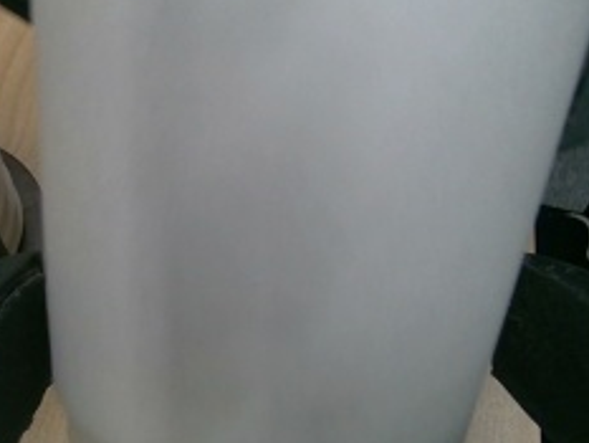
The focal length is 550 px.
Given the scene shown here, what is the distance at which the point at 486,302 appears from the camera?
72 millimetres

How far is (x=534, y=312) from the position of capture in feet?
0.29

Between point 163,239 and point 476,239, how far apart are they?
0.118 feet

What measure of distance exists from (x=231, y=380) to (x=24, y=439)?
12.9 cm

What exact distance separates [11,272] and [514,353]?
0.08 m

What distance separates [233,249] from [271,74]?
0.02 metres

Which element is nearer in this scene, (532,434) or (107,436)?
(107,436)

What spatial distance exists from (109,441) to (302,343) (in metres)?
0.03

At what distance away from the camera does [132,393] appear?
68 mm

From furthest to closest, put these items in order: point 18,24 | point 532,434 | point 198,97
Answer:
1. point 18,24
2. point 532,434
3. point 198,97

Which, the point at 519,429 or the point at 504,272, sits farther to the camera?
the point at 519,429

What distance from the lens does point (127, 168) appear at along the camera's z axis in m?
0.06

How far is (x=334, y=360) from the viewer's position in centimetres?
6.6

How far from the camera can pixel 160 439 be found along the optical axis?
0.07 metres

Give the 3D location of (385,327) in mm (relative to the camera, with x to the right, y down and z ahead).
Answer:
(10, 13, 66)

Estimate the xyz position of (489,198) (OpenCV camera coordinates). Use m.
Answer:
(0.021, -0.002, 0.065)

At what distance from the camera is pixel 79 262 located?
66mm

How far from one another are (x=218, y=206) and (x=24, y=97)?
0.709ft

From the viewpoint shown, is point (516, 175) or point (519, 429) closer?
point (516, 175)

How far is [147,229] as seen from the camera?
61 mm

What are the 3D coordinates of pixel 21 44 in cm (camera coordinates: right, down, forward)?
(-13.3, -8.7, 25.3)

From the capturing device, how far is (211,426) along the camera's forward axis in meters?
0.07

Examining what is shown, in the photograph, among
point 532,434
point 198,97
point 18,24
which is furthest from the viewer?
point 18,24
